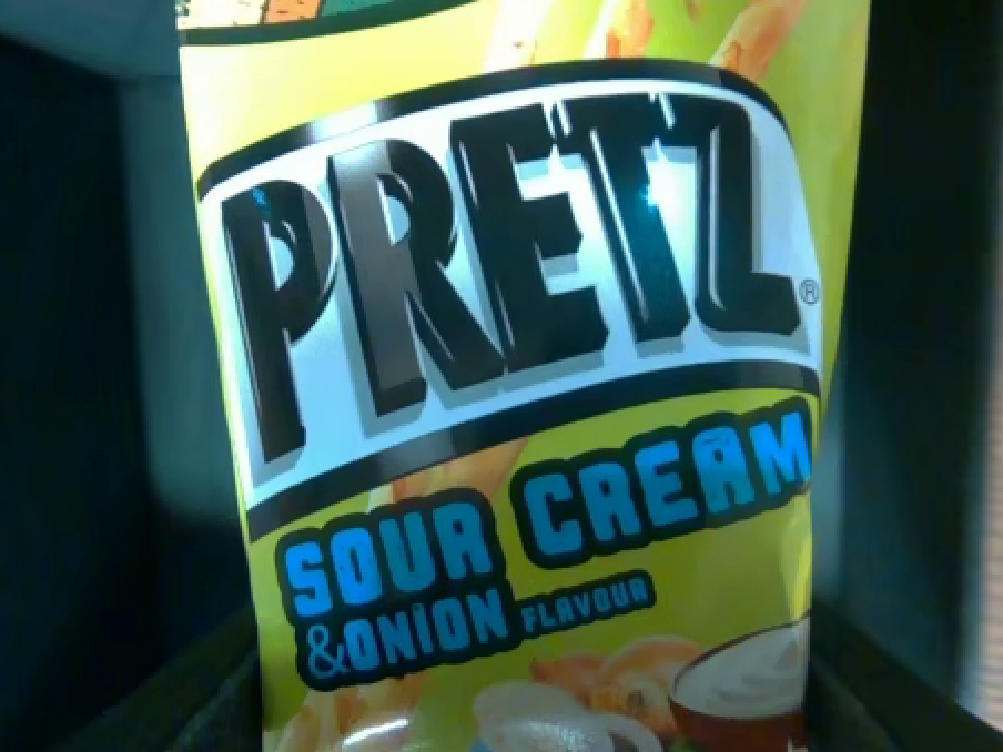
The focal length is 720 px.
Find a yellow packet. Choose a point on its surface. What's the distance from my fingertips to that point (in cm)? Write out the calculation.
Where the fingertips would meet: pixel (520, 629), depth ≈ 9.5 cm
Yellow packet: pixel (524, 156), depth ≈ 6.8 cm
Forward = object depth - fingertip depth = 6.8 - 9.5 = -2.7 cm
Right of the fingertips ≈ 0.1 cm
Down from the fingertips ≈ -5.5 cm
Total distance = √(forward² + right² + down²) = √((-2.7)² + 0.1² + (-5.5)²) = 6.1 cm
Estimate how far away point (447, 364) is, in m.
0.067
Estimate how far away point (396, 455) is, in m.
0.067
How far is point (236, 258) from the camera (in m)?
0.072
